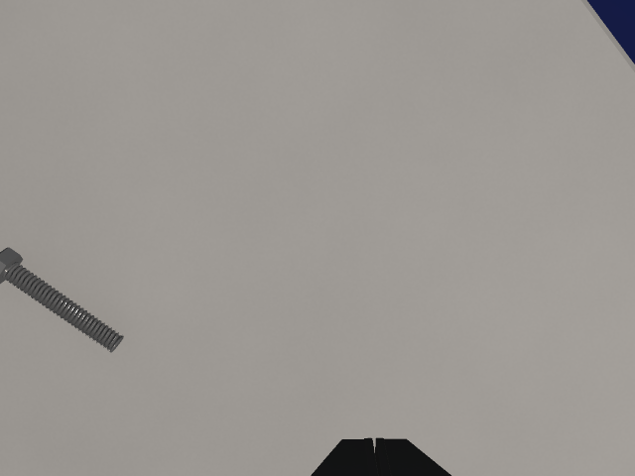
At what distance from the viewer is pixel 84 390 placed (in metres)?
0.155

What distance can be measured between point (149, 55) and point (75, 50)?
0.67 inches

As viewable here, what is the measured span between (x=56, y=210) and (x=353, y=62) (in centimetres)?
8.0

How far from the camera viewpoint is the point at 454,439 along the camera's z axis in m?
0.154

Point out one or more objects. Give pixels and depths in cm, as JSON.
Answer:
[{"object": "bolt", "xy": [50, 297], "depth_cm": 14.6}]

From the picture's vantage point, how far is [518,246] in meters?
0.147

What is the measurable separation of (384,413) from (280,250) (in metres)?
0.049

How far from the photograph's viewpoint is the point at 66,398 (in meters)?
0.155

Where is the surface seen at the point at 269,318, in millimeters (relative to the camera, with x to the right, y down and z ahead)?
(-12, 20, 151)

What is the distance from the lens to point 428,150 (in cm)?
14.5

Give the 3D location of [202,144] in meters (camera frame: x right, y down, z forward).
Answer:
(-0.027, -0.022, 0.146)

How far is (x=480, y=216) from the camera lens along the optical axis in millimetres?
146

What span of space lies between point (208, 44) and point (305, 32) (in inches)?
0.89

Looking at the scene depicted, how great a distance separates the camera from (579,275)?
0.485 feet

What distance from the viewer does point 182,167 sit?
147mm
